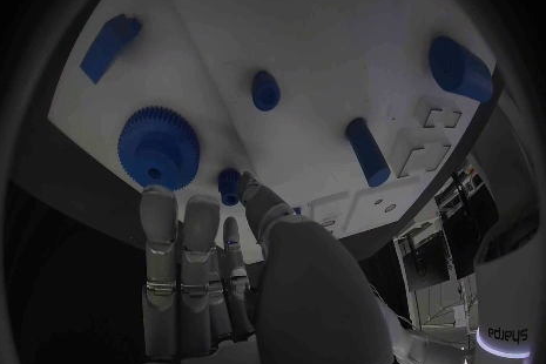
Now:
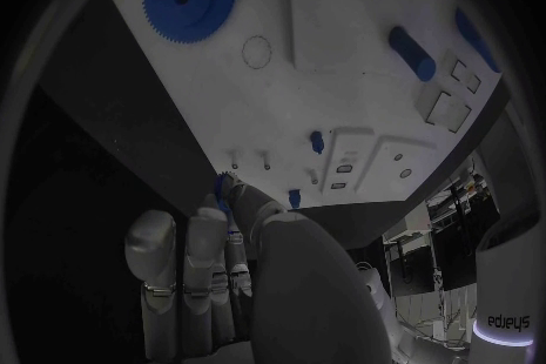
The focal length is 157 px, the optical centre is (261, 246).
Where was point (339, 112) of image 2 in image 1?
[312, 191]
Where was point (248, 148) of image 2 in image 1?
[240, 230]
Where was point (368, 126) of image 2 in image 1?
[342, 191]
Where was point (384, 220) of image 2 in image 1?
[382, 237]
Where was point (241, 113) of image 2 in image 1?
[228, 214]
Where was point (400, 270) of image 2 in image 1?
[414, 264]
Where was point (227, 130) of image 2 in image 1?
[220, 225]
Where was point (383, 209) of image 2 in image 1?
[378, 231]
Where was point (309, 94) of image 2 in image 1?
[281, 190]
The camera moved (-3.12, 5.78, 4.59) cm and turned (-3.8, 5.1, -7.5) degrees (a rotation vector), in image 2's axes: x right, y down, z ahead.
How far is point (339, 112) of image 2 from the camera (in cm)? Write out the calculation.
Match in image 1: (312, 191)
Lens distortion: too large to triangulate
Depth ≈ 13.2 cm
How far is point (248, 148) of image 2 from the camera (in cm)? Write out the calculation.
Match in image 1: (240, 230)
Lens distortion: too large to triangulate
Depth ≈ 17.9 cm
